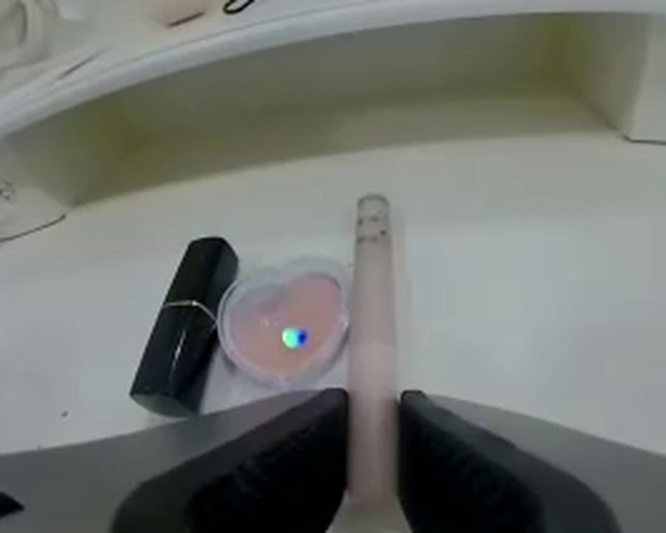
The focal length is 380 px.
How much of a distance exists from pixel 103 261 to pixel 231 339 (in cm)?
12.0

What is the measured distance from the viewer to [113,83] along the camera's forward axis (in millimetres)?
163

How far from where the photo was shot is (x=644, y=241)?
0.13 metres

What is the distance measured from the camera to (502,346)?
123 millimetres

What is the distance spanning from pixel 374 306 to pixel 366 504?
0.218ft

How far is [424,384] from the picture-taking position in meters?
0.12

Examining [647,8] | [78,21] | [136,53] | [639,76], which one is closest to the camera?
[647,8]

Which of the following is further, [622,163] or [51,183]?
[51,183]

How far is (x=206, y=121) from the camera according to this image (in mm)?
291

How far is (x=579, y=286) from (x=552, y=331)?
0.076ft

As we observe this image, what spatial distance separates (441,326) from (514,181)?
0.288 ft

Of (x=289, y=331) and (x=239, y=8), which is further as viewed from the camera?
(x=239, y=8)

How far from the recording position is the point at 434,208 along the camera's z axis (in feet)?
0.57

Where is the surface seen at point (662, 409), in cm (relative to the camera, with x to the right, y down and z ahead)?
(10.0, 4.9, 9.2)

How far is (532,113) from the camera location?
202 millimetres

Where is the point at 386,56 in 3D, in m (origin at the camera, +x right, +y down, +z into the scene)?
(0.036, -0.147, 0.238)

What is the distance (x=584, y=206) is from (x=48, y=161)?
333 millimetres

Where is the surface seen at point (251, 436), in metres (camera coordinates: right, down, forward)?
(-0.021, 0.043, 0.094)

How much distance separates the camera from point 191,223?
0.21 meters

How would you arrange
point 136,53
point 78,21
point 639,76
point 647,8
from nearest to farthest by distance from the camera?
point 647,8 → point 639,76 → point 136,53 → point 78,21

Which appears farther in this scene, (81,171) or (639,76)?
(81,171)

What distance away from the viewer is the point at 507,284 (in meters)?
0.14

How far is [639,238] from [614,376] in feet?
0.21
